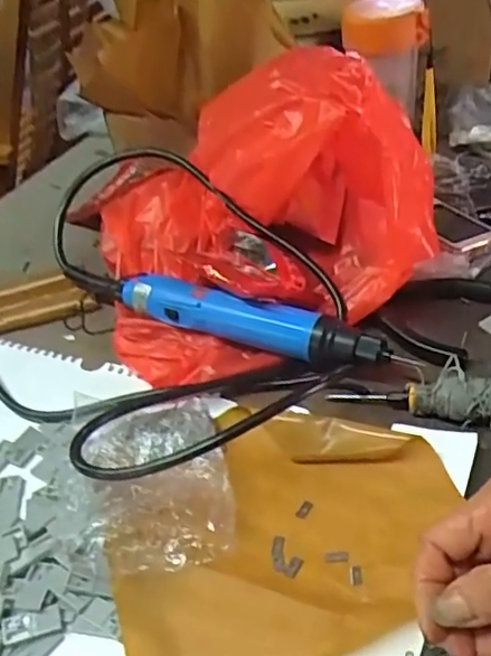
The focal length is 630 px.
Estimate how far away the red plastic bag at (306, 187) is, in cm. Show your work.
Endpoints: (113, 329), (431, 163)
Physical size ≈ 28.2 cm
Apparent size = √((431 - 113)² + (329 - 163)²) = 359 px
Depth = focal length · physical size / apparent size = 630 · 28.2 / 359 = 49.5 cm
